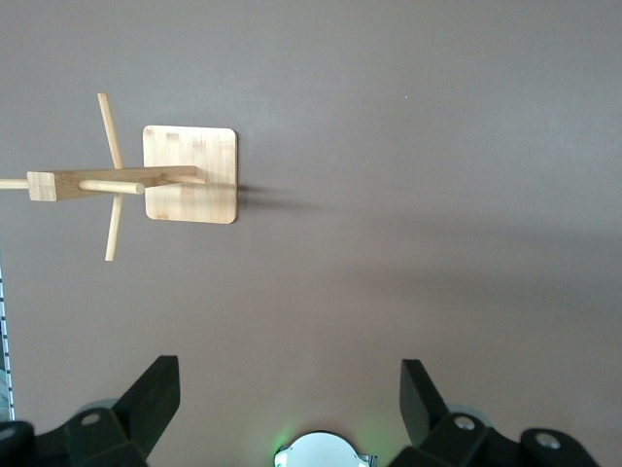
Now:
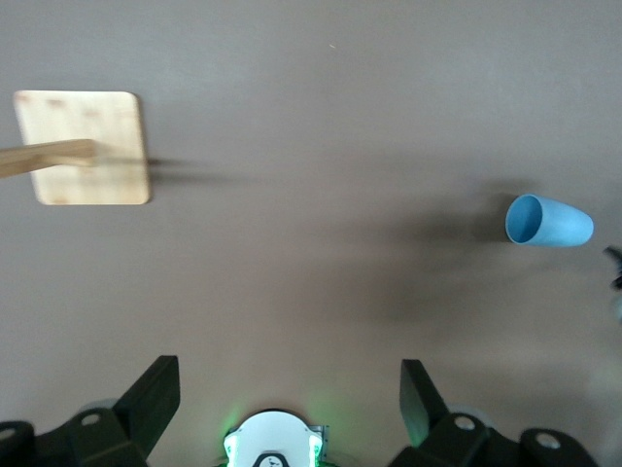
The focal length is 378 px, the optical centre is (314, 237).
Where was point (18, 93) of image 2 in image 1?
[146, 128]
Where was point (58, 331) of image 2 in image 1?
[141, 331]
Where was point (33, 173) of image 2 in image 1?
[146, 190]
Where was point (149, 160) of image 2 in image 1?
[239, 186]
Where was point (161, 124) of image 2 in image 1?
[254, 156]
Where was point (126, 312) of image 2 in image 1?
[201, 320]
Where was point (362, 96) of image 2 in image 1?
[430, 140]
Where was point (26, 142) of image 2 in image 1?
[145, 165]
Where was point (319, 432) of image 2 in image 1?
[367, 462]
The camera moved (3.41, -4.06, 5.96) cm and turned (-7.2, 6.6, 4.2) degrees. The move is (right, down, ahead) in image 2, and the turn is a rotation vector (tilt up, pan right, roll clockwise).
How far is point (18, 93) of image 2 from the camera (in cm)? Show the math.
Match in image 1: (146, 128)
Lens distortion: small
Corrected for the turn = (146, 128) rotated by (7.2, -6.6, -4.2) degrees = (71, 81)
Shift in x = 71 − 18 = 53 px
Pixels from centre = 71 − 314 = -243 px
Depth = (focal length × move right − pixels from centre × move ahead) / shift = (378 × 3.41 − (-243) × 5.96) / 53 = (1288.98 − (-1448.28)) / 53 = 2737.26 / 53 = 51.6 cm
